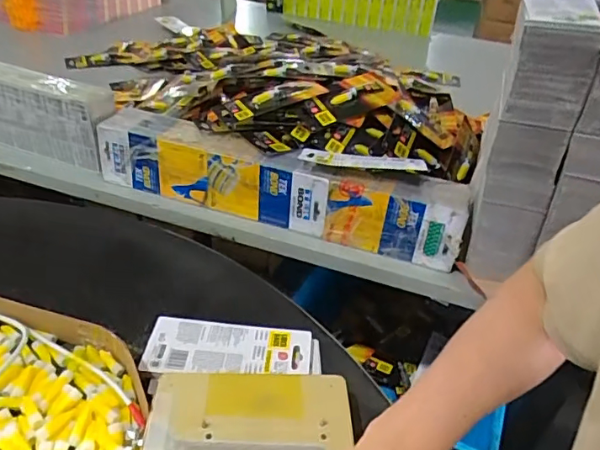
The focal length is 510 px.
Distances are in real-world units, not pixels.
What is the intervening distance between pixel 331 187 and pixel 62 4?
3.398ft

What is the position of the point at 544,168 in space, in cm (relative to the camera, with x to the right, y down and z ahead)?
(25.6, -5.9, 53.6)

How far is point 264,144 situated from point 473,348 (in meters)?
0.41

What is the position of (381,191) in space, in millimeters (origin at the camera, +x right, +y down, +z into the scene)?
(99, -41, 624)

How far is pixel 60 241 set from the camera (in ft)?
2.09

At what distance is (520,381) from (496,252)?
0.24 meters

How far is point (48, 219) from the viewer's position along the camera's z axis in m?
0.67

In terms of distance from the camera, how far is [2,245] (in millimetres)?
617

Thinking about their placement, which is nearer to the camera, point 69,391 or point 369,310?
point 69,391

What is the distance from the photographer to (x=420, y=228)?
0.62 metres

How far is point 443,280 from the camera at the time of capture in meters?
0.64

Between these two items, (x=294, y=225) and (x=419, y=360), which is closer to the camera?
(x=294, y=225)

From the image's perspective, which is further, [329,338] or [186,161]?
[186,161]

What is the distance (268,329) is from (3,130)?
22.20 inches

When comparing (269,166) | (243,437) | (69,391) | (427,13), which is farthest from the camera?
(427,13)

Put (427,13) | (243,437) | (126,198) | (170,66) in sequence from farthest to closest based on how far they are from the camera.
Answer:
1. (427,13)
2. (170,66)
3. (126,198)
4. (243,437)

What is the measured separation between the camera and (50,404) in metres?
0.44

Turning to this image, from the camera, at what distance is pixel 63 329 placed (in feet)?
1.63

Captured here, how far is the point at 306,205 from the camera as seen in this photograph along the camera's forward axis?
657 millimetres

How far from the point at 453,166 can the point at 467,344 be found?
0.41 m

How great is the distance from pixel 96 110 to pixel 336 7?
1.24 meters

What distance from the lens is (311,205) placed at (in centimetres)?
65.4

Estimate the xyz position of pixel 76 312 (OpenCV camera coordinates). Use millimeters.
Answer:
(-243, 95, 559)
